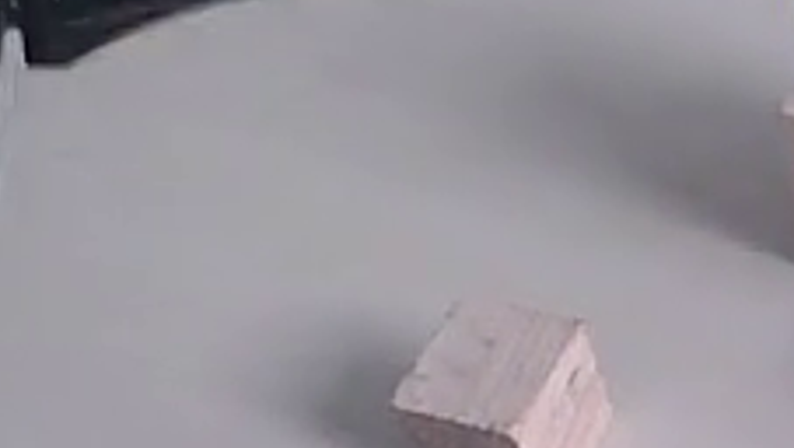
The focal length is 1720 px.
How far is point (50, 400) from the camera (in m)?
0.697
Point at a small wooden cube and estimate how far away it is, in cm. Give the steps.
Position in the image: (501, 404)
Edge pixels: (410, 373), (603, 438)
Size in pixels = sqrt((603 - 410)^2 + (438 - 373)^2) = 204 px
Real size ≈ 7.0 cm
Distance from the camera = focal length * real size / size in pixels = 1720 * 7.0 / 204 = 59.0 cm
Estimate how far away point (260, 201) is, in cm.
74.3
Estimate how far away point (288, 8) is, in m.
0.841
